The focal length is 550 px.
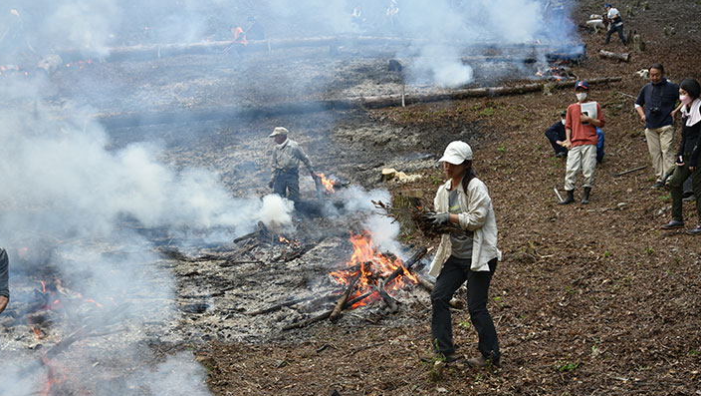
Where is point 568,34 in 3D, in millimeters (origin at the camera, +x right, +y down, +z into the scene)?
(9426, -7076, 23887)

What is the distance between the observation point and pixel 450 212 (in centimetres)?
467

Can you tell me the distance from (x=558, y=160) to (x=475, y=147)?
2.21 metres

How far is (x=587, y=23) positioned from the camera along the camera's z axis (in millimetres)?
24154

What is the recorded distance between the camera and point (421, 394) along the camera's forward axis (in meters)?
4.68

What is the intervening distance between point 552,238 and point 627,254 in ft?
4.22

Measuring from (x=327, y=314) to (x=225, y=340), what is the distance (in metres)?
1.22

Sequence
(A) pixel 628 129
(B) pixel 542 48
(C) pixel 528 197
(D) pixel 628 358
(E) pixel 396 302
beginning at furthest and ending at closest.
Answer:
(B) pixel 542 48, (A) pixel 628 129, (C) pixel 528 197, (E) pixel 396 302, (D) pixel 628 358

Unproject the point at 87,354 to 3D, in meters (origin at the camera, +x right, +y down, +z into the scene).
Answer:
(-2.79, 1.66, 5.92)

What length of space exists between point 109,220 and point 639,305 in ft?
29.3

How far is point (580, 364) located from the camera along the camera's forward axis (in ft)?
15.6

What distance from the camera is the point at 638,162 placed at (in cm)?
1031

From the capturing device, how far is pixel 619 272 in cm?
641

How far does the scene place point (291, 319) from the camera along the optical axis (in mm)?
6858

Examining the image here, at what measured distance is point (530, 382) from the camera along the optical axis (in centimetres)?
461

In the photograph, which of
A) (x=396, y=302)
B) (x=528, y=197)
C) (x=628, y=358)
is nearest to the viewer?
(x=628, y=358)

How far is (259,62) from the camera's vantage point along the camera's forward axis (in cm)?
2208

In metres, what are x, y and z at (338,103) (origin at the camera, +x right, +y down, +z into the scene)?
(-0.37, -2.79, 16.35)

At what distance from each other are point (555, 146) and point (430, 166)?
2.70 meters

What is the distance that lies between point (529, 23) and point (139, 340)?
2464cm

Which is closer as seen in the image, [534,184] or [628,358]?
[628,358]

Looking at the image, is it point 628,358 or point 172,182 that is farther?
point 172,182

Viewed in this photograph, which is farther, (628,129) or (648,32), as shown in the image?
(648,32)
